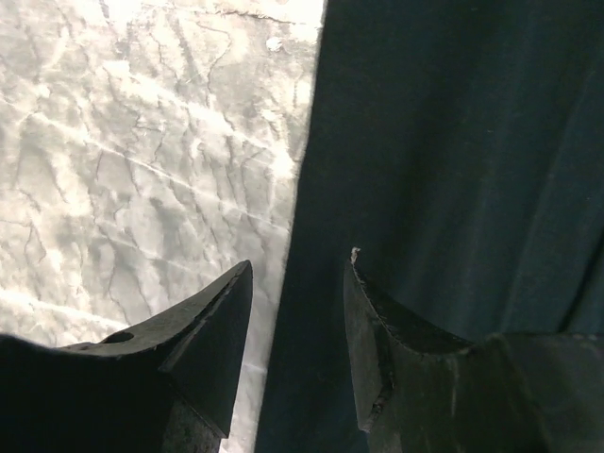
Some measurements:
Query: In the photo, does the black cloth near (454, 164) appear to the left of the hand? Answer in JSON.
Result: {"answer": false}
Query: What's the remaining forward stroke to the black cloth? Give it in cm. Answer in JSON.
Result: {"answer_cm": 4.1}
